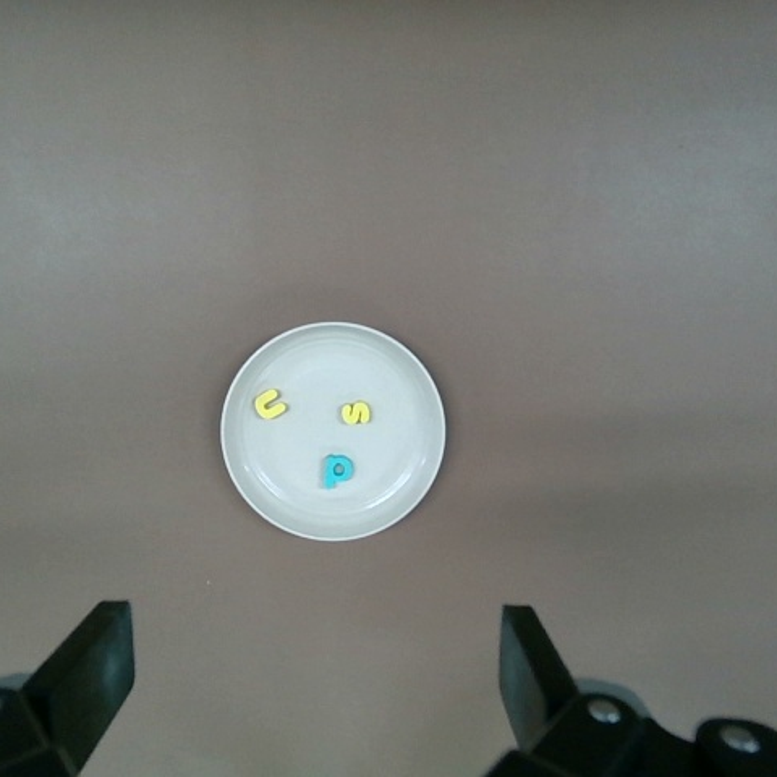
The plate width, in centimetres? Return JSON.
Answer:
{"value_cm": 19.8}
